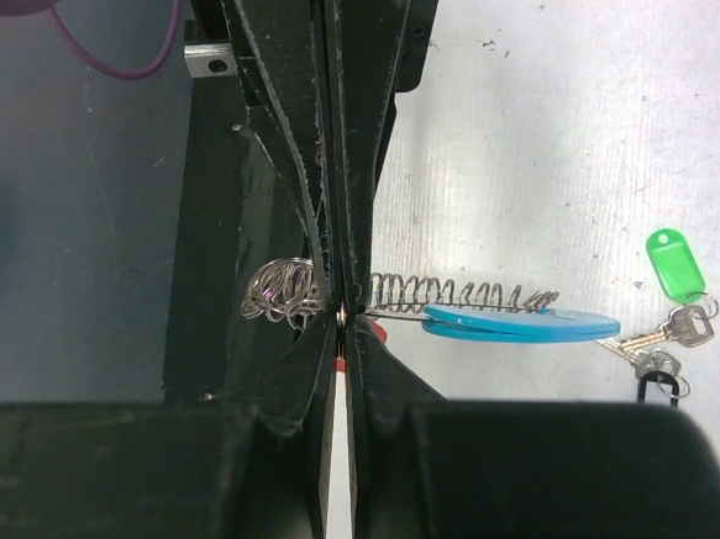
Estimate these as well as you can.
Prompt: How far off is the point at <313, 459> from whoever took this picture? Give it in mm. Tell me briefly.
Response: The distance from the camera to the point at <313, 459> is 73 millimetres.

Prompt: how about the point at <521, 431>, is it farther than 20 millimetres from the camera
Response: yep

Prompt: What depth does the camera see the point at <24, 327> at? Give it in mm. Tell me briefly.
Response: Seen from the camera, the point at <24, 327> lies at a depth of 528 millimetres.

